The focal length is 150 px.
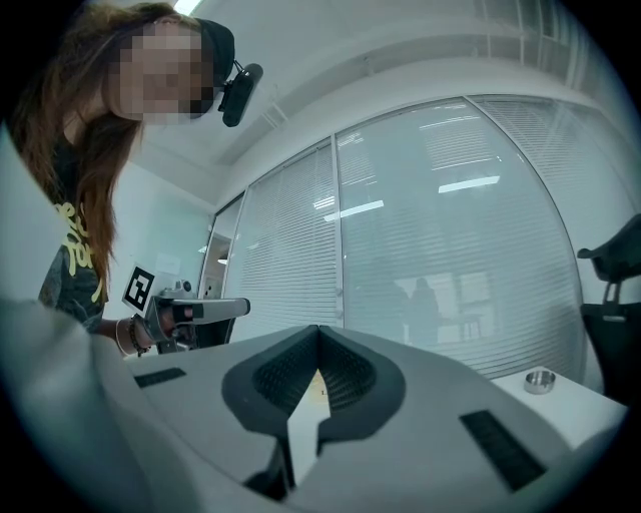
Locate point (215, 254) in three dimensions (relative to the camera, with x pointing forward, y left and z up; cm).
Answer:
(168.8, 133.9, -2.8)

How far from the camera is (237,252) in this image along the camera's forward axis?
4.093 ft

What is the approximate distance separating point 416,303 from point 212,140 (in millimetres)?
2857

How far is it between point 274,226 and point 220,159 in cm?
204.5

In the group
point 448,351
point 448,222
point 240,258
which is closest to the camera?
point 448,351

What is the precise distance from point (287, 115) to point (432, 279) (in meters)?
2.344

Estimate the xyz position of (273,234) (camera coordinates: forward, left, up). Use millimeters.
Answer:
(1041, 337, 127)

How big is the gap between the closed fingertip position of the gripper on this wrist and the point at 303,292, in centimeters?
67.8

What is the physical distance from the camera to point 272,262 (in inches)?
37.80

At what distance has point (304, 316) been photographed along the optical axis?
715mm

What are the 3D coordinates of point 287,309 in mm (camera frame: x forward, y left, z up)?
(782, 182, -307)

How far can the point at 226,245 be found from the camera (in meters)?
1.567

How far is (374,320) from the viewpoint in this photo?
0.549 m

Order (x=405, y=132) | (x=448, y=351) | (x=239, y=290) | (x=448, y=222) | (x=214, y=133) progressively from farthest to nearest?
(x=214, y=133), (x=239, y=290), (x=405, y=132), (x=448, y=222), (x=448, y=351)

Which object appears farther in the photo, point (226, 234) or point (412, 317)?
point (226, 234)

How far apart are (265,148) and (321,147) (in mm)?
1007

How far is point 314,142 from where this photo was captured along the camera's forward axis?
43.88 inches

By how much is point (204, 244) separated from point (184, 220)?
420 mm

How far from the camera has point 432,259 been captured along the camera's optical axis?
0.498m

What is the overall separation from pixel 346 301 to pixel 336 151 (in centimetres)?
98.0

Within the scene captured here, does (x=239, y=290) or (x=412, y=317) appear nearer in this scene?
(x=412, y=317)

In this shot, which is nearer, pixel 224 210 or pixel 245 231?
pixel 245 231

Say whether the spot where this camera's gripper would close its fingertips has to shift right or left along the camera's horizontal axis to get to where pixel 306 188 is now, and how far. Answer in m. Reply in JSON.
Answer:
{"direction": "left", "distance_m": 0.094}

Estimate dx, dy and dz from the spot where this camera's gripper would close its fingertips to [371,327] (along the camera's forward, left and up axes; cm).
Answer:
(44.0, -20.4, -24.2)

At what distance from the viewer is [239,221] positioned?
1.402 meters

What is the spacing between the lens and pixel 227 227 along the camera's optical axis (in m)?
1.654

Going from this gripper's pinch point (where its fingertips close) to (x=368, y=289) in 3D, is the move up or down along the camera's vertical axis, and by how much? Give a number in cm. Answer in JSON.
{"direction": "down", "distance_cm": 9.7}
